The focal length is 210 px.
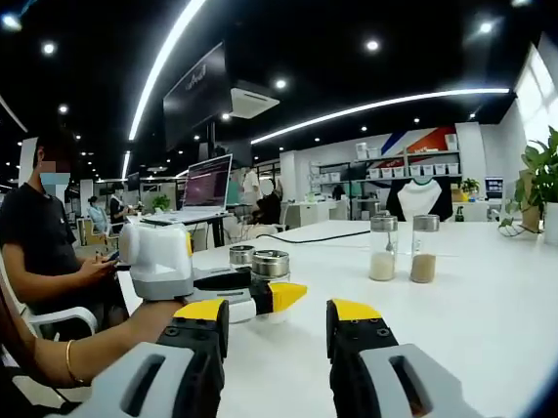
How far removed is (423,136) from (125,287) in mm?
5776

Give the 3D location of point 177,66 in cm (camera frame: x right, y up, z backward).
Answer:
(-142.4, 200.4, -213.1)

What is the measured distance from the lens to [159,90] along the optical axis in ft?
8.426

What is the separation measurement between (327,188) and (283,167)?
137.2cm

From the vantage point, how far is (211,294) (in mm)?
181

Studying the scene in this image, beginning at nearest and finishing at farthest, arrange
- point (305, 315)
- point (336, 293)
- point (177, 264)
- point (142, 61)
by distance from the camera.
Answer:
point (177, 264) < point (305, 315) < point (336, 293) < point (142, 61)

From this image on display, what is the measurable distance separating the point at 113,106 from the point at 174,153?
2.450 m

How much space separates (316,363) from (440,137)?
556.5 cm

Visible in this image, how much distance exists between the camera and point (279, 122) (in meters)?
4.808

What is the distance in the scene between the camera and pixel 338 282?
1.203 feet

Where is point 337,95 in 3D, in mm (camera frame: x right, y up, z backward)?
(1165, 2255, -3530)

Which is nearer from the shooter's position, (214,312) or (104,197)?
(214,312)

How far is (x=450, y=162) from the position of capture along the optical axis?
11.201 feet

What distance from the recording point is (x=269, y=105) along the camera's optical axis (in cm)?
325.1

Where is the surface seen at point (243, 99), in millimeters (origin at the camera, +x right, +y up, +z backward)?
(-556, 1747, -2917)

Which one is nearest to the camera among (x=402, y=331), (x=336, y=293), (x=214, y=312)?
(x=214, y=312)

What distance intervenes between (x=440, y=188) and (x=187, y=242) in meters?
1.241

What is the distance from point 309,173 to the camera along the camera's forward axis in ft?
19.166

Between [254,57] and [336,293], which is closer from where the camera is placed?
[336,293]

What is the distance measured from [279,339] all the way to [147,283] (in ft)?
0.537

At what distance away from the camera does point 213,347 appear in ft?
0.200

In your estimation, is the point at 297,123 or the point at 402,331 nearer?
the point at 402,331

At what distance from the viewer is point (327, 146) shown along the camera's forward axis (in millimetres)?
5635
